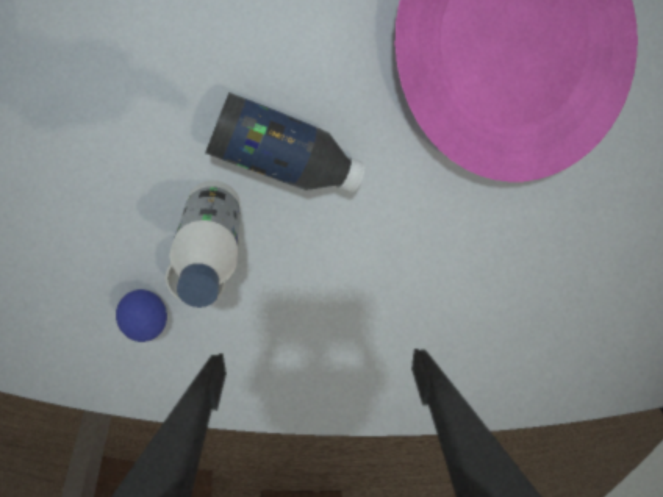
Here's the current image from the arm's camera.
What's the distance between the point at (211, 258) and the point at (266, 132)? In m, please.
0.11

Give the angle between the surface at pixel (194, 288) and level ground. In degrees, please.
0

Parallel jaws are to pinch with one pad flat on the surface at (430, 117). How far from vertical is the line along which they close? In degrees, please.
30

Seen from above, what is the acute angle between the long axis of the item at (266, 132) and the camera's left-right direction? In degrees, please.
26

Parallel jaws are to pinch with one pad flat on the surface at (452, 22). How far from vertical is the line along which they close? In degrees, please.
0

